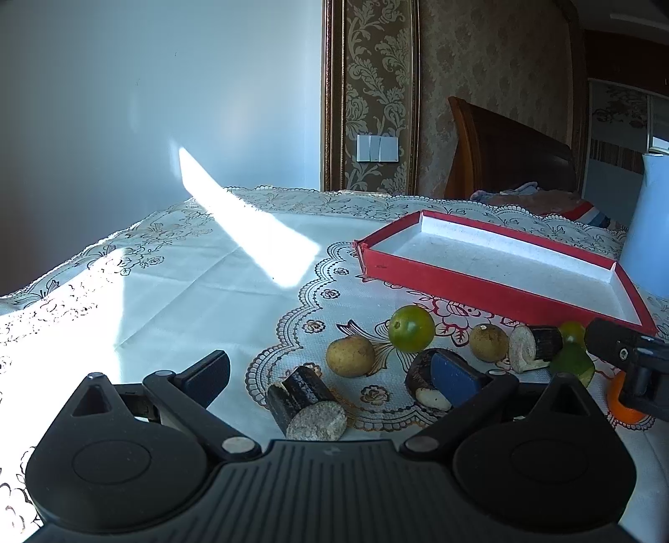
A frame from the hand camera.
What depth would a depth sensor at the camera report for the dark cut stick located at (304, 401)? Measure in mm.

136 mm

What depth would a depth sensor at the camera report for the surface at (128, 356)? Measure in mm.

193 mm

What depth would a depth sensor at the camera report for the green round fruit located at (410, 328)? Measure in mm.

203 mm

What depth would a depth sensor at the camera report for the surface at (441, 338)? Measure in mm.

228 mm

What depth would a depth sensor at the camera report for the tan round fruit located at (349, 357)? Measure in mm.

183 mm

